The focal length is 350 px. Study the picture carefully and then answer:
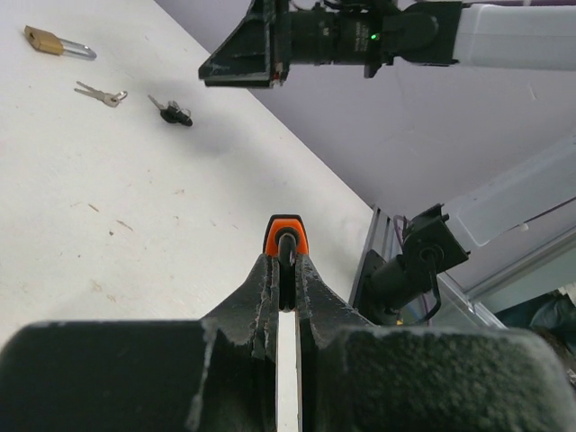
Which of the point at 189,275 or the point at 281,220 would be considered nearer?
the point at 281,220

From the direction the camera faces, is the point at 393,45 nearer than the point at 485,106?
Yes

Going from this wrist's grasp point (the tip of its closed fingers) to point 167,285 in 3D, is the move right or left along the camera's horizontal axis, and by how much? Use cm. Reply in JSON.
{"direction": "left", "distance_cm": 10.0}

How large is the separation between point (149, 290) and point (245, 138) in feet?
1.144

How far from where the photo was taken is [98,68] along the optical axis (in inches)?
16.88

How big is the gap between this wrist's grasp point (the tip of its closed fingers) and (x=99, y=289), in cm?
17.3

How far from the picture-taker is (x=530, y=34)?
336 millimetres

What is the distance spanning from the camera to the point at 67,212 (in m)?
0.275

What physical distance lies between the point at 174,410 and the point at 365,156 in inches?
29.44

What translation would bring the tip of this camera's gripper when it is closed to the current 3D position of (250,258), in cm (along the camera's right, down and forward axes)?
(-4.1, 2.4, 23.4)

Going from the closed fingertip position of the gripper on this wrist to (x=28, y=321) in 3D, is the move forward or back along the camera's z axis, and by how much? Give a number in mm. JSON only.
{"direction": "forward", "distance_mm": 61}

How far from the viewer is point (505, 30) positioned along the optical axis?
0.341m

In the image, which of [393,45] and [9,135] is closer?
[9,135]

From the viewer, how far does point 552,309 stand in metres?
1.608

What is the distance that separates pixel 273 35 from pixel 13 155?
0.858 feet

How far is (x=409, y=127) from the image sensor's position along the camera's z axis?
699mm

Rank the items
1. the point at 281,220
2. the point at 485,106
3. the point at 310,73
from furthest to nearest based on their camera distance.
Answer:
the point at 310,73 → the point at 485,106 → the point at 281,220

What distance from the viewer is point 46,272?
23.5 centimetres

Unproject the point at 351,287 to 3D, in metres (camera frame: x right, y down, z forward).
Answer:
(0.086, 0.093, 0.482)

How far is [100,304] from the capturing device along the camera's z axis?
0.804 feet

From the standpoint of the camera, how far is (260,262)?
0.423ft

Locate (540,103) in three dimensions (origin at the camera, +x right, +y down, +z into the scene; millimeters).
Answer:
(444, -204, 615)

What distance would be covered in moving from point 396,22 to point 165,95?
314 mm

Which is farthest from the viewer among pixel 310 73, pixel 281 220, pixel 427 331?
pixel 310 73

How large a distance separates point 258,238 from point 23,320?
246 millimetres

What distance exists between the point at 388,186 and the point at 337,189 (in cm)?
14.0

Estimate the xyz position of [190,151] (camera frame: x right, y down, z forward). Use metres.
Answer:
(-0.123, -0.085, 0.442)
